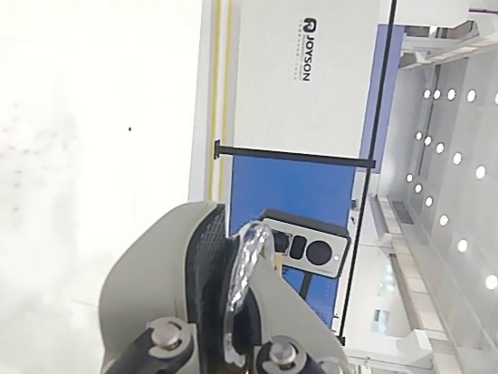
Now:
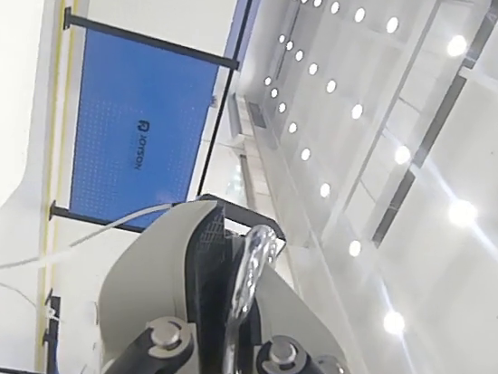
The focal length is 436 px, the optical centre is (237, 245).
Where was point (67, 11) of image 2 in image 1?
[216, 143]
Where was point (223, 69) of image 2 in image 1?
[359, 170]
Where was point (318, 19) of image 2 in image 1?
[455, 110]
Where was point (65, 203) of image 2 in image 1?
hidden
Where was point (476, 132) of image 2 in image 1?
out of view
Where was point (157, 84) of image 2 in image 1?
[298, 194]
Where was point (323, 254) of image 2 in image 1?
out of view
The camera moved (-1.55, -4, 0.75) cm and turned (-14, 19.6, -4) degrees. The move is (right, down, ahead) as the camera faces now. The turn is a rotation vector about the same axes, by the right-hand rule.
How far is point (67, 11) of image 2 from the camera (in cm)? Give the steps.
In image 1: (216, 143)
Lens distortion: too large to triangulate
Depth ≈ 268.2 cm
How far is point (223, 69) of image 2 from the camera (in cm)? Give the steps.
In image 1: (359, 170)
Lens distortion: small
Corrected for the turn = (359, 170) rotated by (14, -19.6, 4) degrees = (218, 62)
Disparity in y = 62 - 69 = -7 px, too small to triangulate
Depth ≈ 293.1 cm
